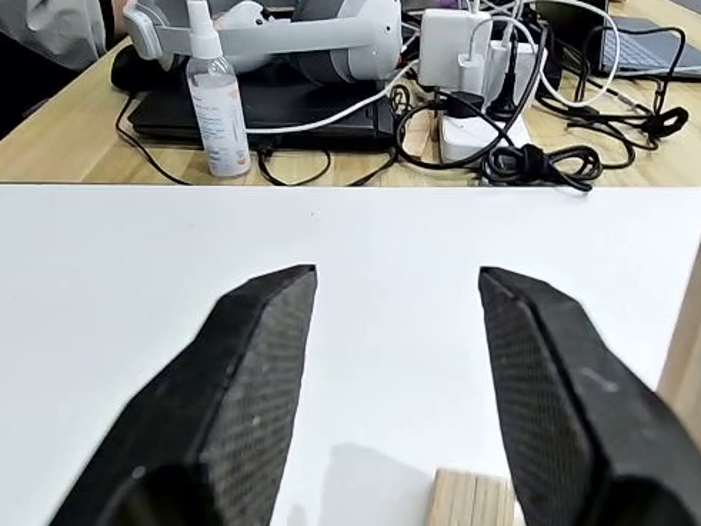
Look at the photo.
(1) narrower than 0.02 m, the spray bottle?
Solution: no
